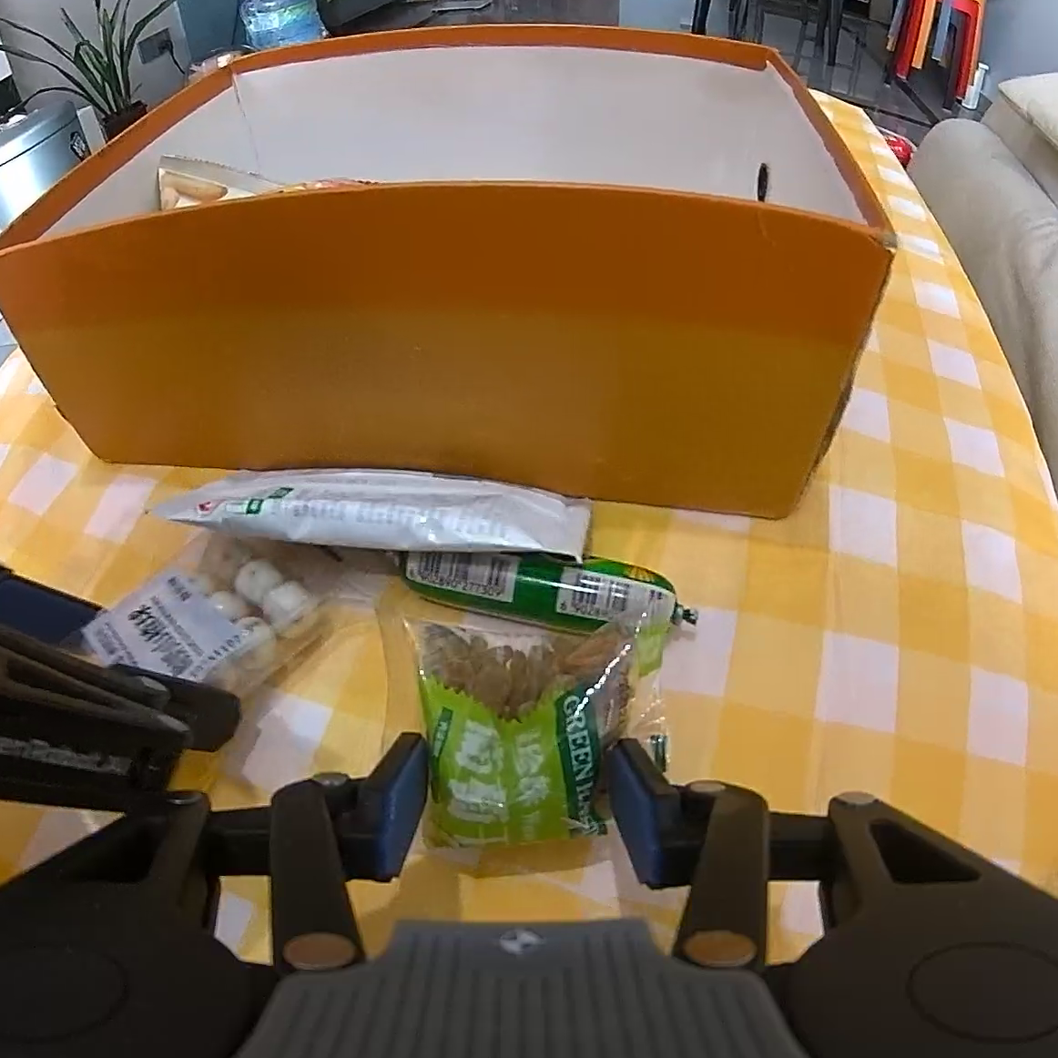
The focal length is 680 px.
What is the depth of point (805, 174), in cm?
20.8
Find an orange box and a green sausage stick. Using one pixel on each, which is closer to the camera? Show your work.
Orange box: at (564, 293), depth ~ 16.3 cm
Green sausage stick: at (539, 589), depth ~ 19.1 cm
Compare the depths: 16.3 < 19.1
Closer to the camera: orange box
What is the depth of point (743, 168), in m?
0.291
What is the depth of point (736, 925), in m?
0.060
